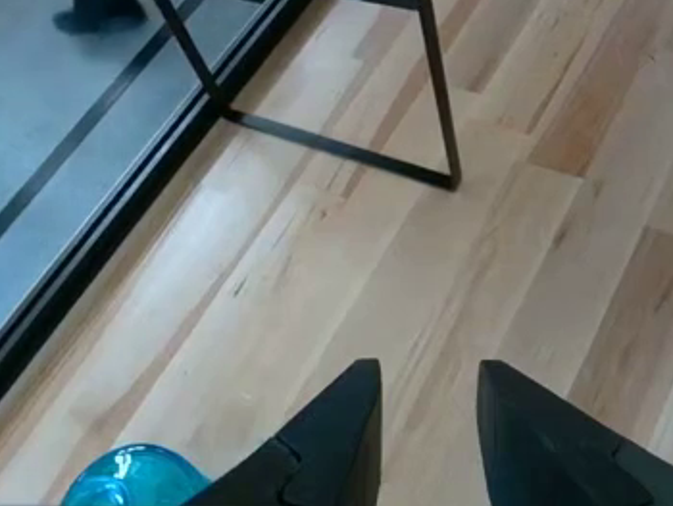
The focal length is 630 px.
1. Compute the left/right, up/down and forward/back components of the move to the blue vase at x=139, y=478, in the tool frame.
114 mm to the left / 114 mm down / 123 mm forward
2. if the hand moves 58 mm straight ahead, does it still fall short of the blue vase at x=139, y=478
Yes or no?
Yes
